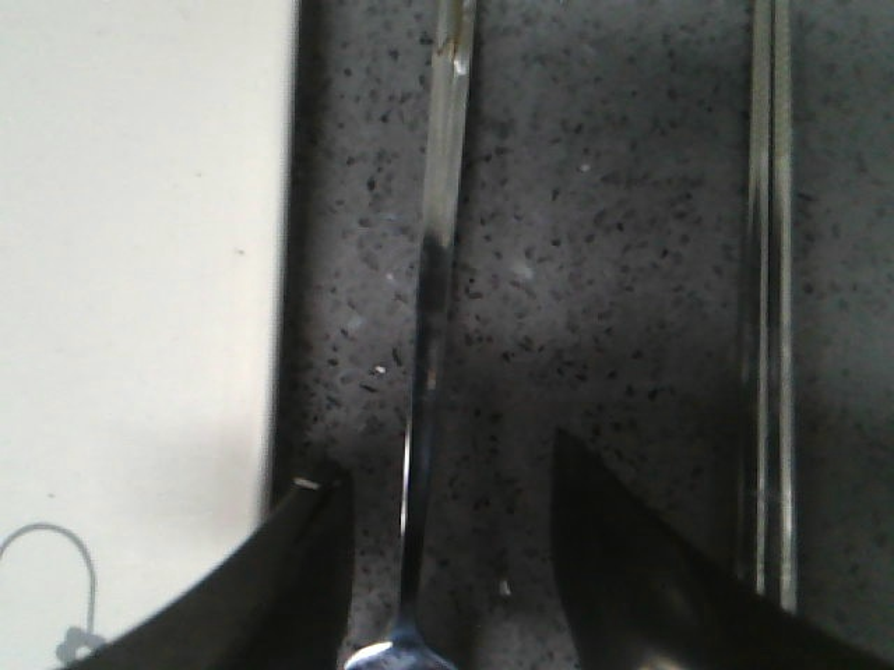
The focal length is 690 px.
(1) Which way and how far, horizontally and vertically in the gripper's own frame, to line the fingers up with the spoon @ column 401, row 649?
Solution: left 1.2 cm; down 4.7 cm
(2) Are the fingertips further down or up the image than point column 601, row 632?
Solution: up
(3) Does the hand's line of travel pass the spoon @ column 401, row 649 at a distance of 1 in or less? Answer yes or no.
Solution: no
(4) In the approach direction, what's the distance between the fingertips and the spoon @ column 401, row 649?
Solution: 1.6 cm
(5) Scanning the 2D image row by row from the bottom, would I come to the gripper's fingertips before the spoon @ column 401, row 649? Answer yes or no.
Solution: no
